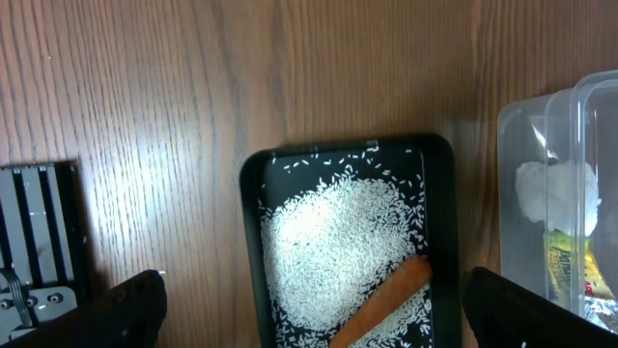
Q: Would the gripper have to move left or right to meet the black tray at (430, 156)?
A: right
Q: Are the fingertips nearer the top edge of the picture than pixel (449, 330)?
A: yes
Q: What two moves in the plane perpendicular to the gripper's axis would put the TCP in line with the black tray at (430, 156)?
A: 11.5 centimeters to the right and 4.5 centimeters down
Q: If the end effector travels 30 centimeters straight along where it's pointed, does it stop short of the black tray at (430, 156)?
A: no
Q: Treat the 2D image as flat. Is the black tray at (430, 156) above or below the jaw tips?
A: above
